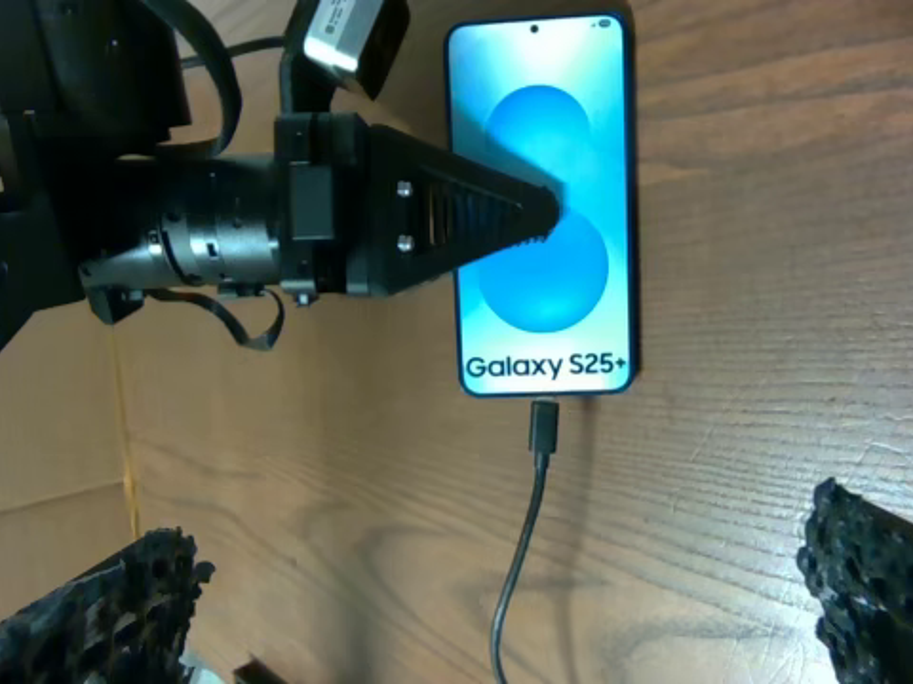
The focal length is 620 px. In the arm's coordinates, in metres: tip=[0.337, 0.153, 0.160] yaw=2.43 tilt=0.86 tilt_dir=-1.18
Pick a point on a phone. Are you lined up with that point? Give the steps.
Phone: pixel (541, 84)
Where the gripper would land if it went straight down: (827, 416)
Error right in the picture ~ -0.106 m
Error up in the picture ~ 0.129 m
Picture right, in the arm's axes = (cos(yaw), sin(yaw)) = (cos(2.43), sin(2.43)) = (-0.757, 0.653)
Picture up, in the arm's axes = (-sin(yaw), cos(yaw)) = (-0.653, -0.757)
Move = error right * picture right + error up * picture up = -0.106 * (-0.757, 0.653) + 0.129 * (-0.653, -0.757) = (-0.004, -0.167) m
Goal = tip + move = (0.337, 0.153) + (-0.004, -0.167) = (0.333, -0.014) m
Distance to move = sqrt((-0.004)**2 + (-0.167)**2) = 0.167 m
Lined up (within 0.02 m)? 0.167 >= 0.02, so no
